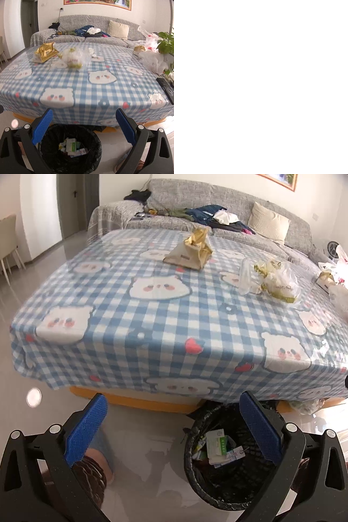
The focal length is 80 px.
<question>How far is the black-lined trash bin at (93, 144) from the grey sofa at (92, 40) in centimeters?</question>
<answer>approx. 117.2cm</answer>
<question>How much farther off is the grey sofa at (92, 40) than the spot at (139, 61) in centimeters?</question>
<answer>approx. 60.8cm</answer>
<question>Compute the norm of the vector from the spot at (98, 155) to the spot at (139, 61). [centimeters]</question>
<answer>approx. 54.3cm</answer>
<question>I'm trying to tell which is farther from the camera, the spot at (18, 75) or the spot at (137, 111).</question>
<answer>the spot at (18, 75)</answer>
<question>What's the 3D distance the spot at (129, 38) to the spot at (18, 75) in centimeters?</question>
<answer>approx. 191.9cm</answer>
